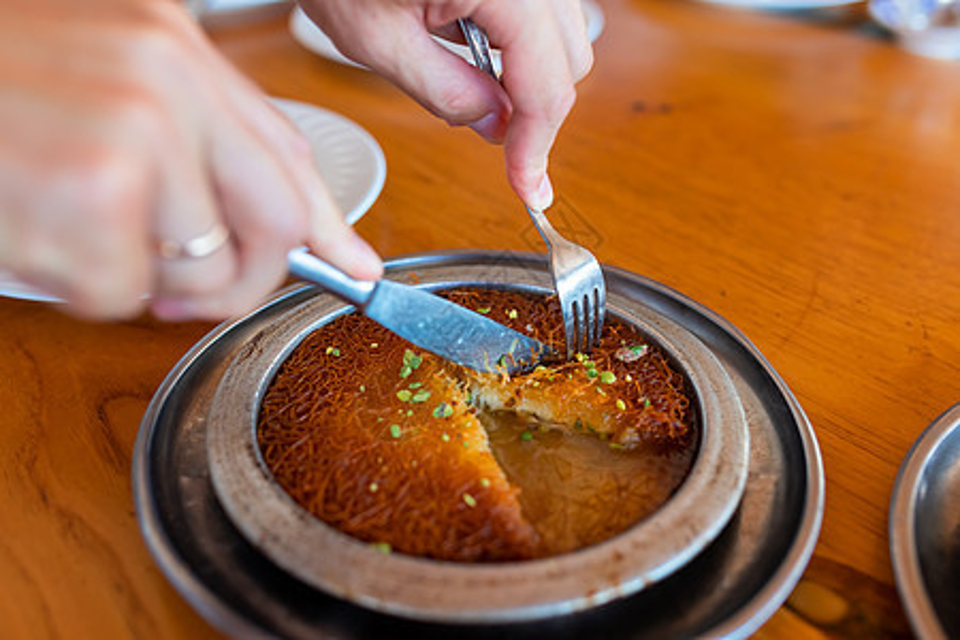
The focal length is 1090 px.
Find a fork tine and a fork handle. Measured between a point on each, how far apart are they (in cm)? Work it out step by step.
Fork tine: at (585, 325), depth ≈ 40.7 cm
Fork handle: at (478, 45), depth ≈ 42.1 cm
Offset across the image ≈ 11.5 cm
Depth offset = 42.1 − 40.7 = 1.4 cm
Straight-line distance = √(offset across the image² + depth offset²) = √(11.5² + 1.4²) = 11.6 cm
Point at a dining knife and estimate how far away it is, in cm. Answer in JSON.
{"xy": [427, 318], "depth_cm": 37.7}
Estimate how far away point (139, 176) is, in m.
0.28
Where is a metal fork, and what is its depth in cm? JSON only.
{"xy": [566, 252], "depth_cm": 41.2}
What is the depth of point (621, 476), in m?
0.37
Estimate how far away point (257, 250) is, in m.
0.31
